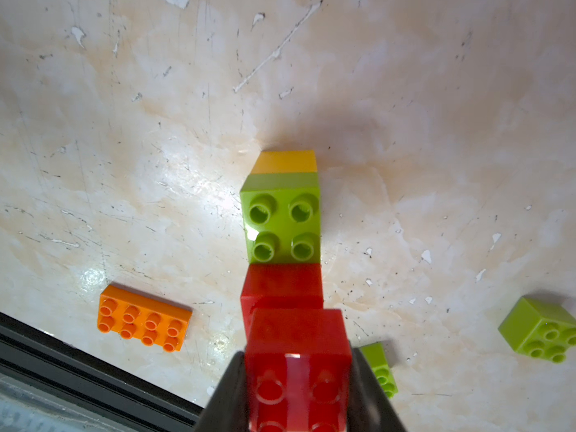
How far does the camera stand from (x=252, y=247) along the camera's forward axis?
11.5 centimetres

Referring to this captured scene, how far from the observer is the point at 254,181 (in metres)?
0.119

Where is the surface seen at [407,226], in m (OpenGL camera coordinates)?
(0.077, -0.006, -0.174)

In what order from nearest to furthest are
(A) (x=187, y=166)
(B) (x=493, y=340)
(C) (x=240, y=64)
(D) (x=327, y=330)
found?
1. (D) (x=327, y=330)
2. (C) (x=240, y=64)
3. (A) (x=187, y=166)
4. (B) (x=493, y=340)

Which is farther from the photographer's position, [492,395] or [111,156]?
[492,395]

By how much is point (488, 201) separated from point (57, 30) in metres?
0.253

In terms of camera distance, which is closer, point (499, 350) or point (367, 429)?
point (367, 429)

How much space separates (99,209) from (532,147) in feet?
0.863

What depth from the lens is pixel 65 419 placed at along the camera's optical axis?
267 millimetres

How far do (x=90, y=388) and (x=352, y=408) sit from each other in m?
0.280

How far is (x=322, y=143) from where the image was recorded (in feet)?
0.509

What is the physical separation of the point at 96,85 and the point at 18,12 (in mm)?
44

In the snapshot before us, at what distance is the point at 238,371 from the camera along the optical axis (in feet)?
0.268

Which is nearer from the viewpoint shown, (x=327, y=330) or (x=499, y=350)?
(x=327, y=330)

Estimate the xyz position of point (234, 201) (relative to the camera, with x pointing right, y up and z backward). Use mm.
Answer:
(-33, 9, -173)

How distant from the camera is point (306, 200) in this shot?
0.355ft

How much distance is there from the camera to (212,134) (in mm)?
157

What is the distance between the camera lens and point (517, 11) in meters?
0.125

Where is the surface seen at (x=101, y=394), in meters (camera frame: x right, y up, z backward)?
(-0.169, -0.151, -0.257)

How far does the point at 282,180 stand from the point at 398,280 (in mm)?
122

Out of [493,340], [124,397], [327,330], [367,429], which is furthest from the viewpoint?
[124,397]

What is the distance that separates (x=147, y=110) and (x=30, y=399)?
0.284m

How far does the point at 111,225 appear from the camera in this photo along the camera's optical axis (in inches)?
7.28
